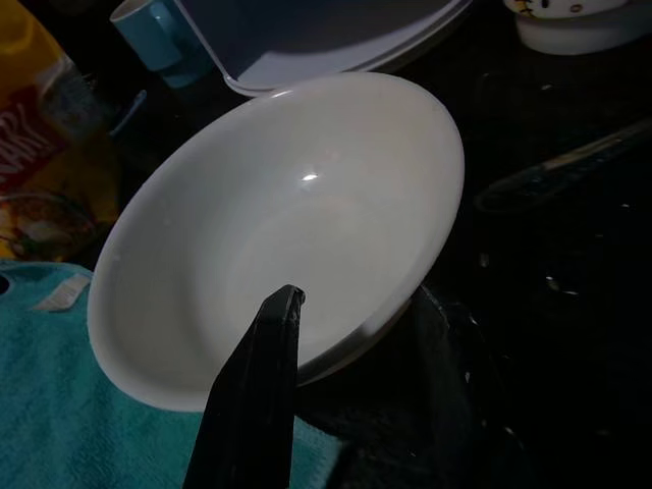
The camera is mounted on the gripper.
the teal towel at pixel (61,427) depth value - 18.3 cm
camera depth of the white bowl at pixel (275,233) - 19.5 cm
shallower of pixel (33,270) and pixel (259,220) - pixel (259,220)
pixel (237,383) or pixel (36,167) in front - pixel (237,383)
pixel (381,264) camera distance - 16.0 cm
